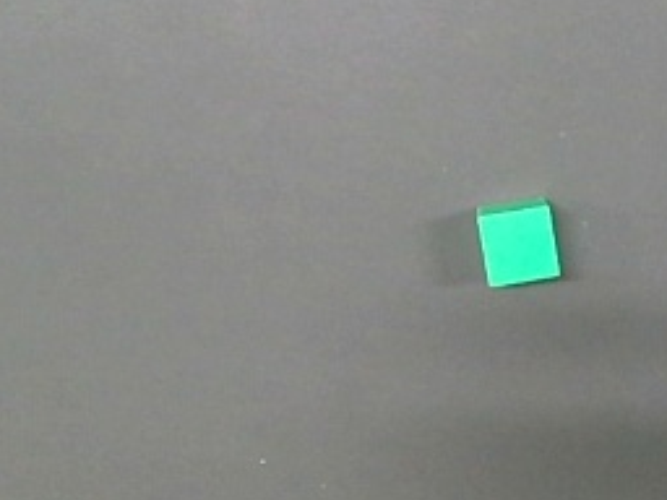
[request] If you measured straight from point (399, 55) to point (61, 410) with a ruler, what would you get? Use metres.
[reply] ~0.257 metres
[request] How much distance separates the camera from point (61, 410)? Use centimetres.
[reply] ~55.7 centimetres
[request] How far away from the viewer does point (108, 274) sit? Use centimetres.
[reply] ~54.1 centimetres
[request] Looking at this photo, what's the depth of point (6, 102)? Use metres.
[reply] ~0.531 metres
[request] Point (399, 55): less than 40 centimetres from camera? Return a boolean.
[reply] false
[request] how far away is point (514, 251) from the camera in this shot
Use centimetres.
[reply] ~49.0 centimetres
